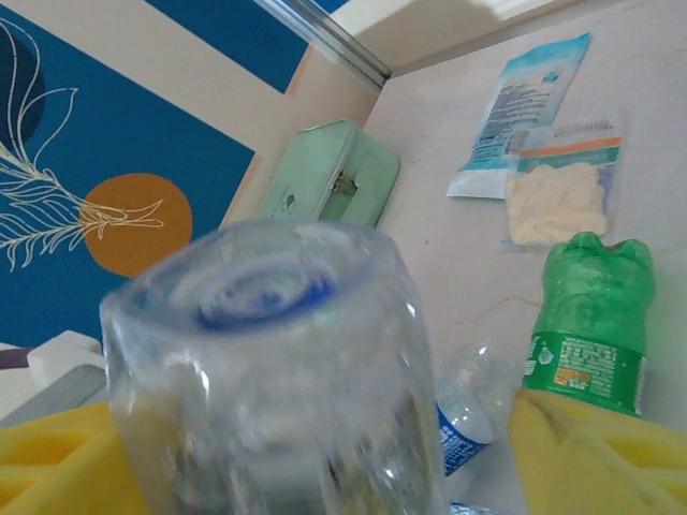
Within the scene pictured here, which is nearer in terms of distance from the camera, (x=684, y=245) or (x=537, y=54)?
(x=684, y=245)

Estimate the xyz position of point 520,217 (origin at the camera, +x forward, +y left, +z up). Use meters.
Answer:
(0.355, -0.151, 0.034)

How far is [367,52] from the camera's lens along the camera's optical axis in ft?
2.380

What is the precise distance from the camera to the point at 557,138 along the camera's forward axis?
36.6cm

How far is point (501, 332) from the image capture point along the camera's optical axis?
34.0cm

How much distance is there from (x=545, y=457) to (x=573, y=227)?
0.928 feet

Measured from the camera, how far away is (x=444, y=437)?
0.284m

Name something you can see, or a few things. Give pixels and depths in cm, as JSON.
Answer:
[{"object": "smaller packet", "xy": [558, 188], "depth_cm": 34.0}, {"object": "green bottle", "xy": [595, 318], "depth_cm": 23.4}]

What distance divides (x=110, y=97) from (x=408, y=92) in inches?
16.84

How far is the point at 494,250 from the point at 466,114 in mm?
201

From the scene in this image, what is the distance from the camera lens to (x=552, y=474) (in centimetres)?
7.4

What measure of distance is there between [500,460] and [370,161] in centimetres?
36.4

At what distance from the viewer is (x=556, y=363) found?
0.233 metres

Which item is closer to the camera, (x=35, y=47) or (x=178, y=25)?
(x=35, y=47)

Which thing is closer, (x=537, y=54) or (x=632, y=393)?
(x=632, y=393)

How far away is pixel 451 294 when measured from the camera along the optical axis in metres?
0.401

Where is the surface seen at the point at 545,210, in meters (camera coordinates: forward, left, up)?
(0.337, -0.164, 0.038)

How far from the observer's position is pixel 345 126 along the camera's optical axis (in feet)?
1.756
